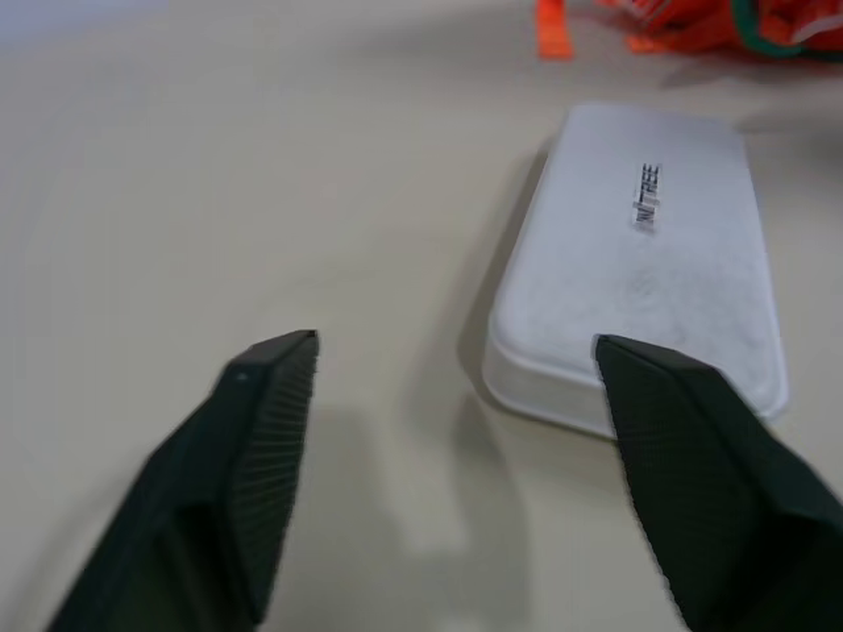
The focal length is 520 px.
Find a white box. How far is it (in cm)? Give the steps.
Position in the image: (639, 246)
Opposite edges: (504, 278), (766, 254)
Apparent size = √((766 - 504)² + (278 - 254)²) = 263 px
Actual size ≈ 8.6 cm
Distance = focal length · actual size / apparent size = 520 · 8.6 / 263 = 17.0 cm
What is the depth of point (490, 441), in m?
0.162
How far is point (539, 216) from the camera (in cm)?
17.8
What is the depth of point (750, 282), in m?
0.155
